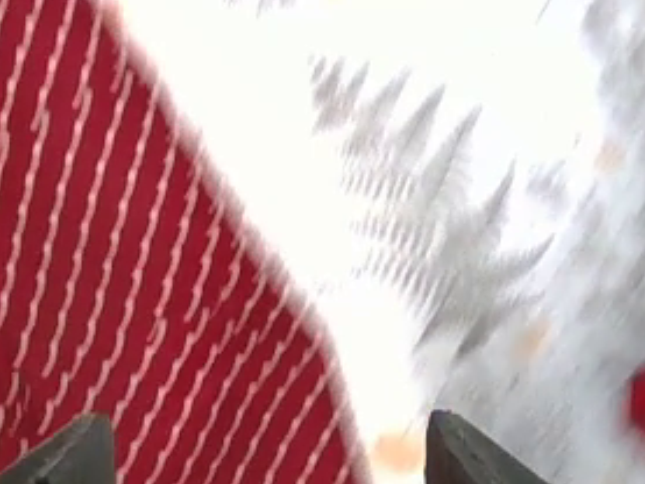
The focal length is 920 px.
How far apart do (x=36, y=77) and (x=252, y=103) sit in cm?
9.9

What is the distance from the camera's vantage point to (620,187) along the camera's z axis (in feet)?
1.47

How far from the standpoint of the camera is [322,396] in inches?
14.03

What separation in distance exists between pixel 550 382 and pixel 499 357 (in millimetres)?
28

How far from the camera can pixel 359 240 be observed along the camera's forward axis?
1.362 feet

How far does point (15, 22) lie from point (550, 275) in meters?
0.26

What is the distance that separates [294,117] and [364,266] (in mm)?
74

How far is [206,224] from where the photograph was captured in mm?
370

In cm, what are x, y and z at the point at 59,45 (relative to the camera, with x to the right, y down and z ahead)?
(-10.2, -7.6, 35.8)

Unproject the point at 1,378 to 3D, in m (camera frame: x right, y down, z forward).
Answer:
(-0.129, 0.055, 0.359)

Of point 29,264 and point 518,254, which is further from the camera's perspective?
point 518,254

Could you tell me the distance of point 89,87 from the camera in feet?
1.18

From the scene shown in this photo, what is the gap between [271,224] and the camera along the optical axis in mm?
407

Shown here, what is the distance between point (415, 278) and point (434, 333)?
27 millimetres

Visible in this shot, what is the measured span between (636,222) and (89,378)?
26.6 centimetres

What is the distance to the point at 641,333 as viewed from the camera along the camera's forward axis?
1.442 feet

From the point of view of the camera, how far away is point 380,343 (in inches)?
16.18

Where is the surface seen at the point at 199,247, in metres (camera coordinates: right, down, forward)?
(-0.050, 0.003, 0.366)

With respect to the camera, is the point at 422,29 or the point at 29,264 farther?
the point at 422,29

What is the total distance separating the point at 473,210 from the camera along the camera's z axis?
429 mm
